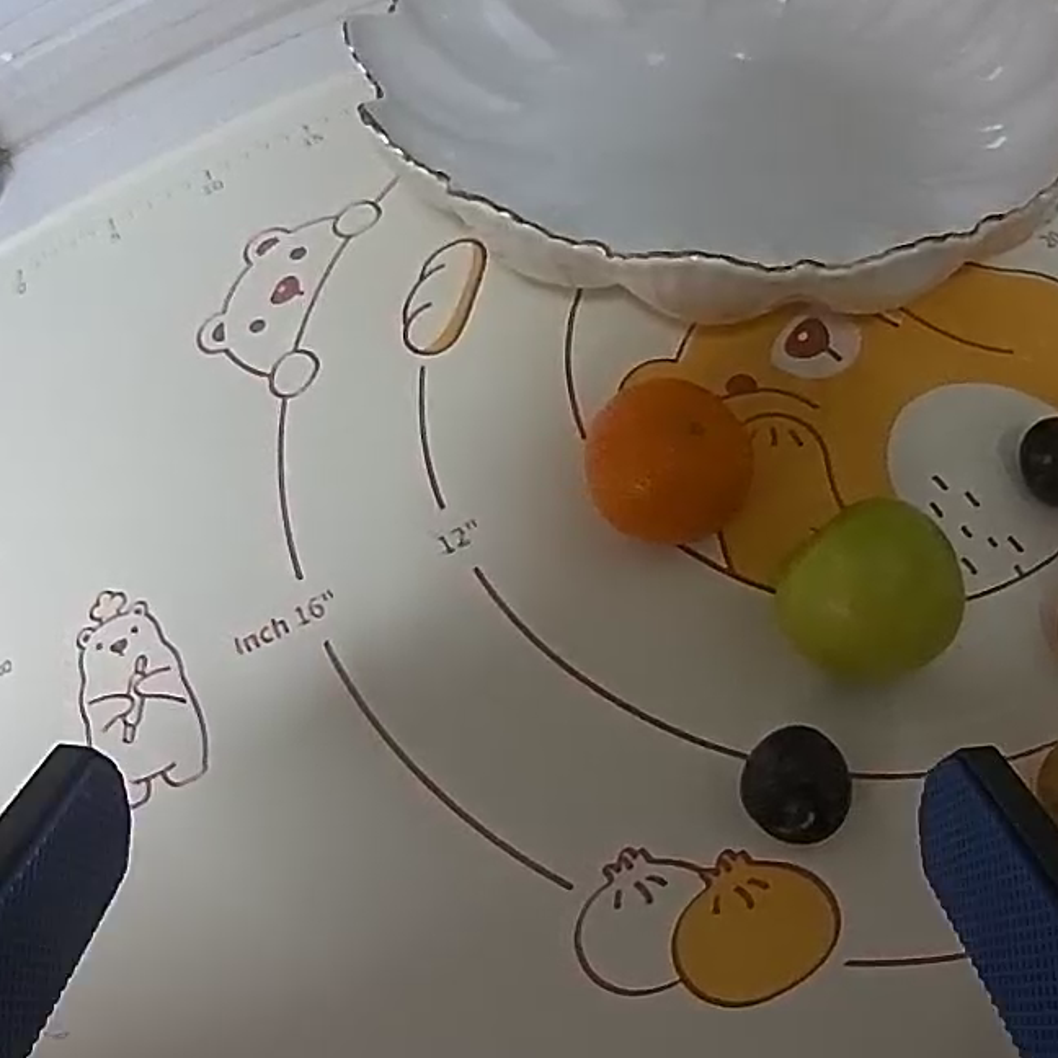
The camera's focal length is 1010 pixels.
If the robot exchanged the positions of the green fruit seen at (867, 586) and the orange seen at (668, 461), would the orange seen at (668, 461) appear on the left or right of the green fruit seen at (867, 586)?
Right

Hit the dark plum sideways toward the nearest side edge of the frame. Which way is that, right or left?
Right

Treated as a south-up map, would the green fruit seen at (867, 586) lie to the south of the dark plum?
Yes

